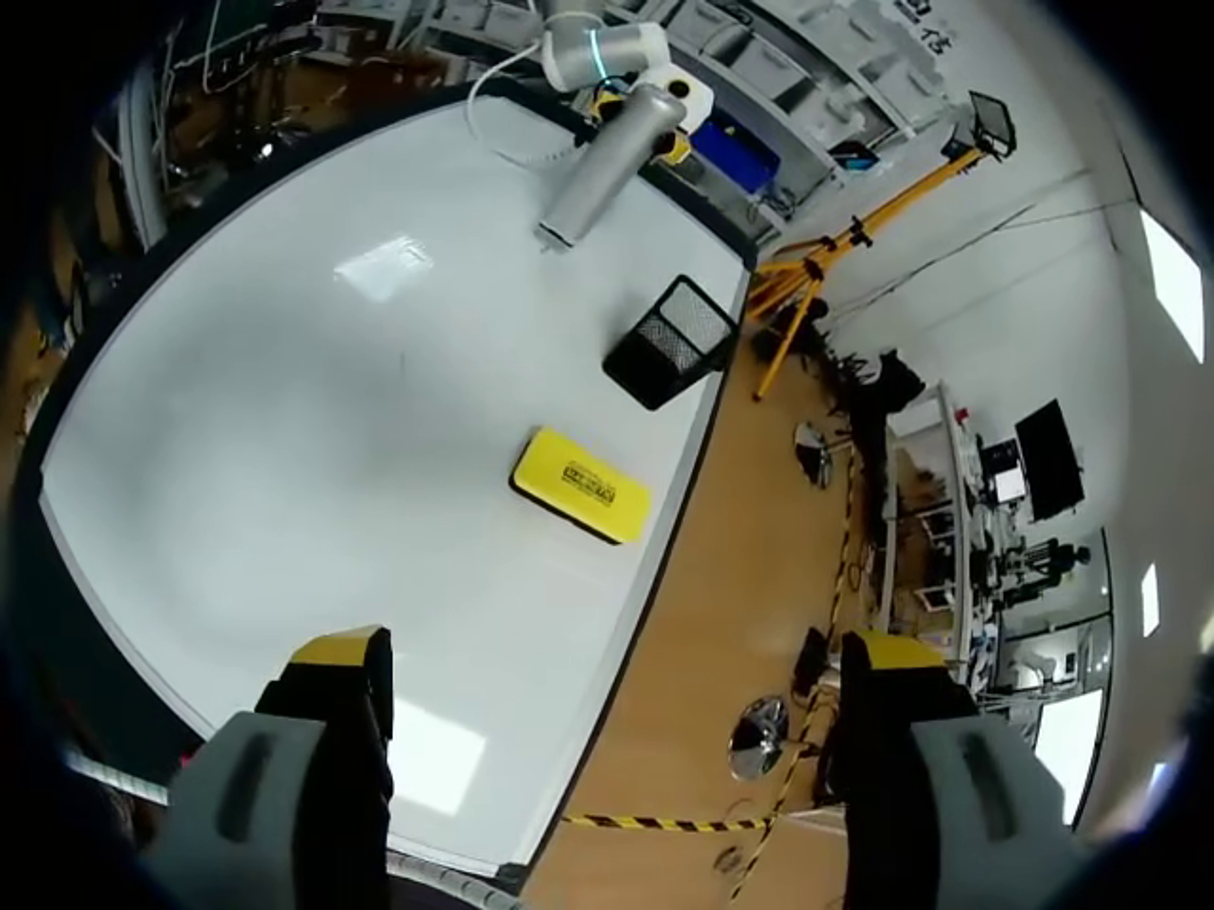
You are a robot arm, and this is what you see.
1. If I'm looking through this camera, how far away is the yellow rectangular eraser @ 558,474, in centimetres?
approx. 29.9 centimetres
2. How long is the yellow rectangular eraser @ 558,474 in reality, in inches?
approx. 4.3 inches
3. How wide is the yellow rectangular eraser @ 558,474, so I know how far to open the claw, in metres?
approx. 0.051 metres
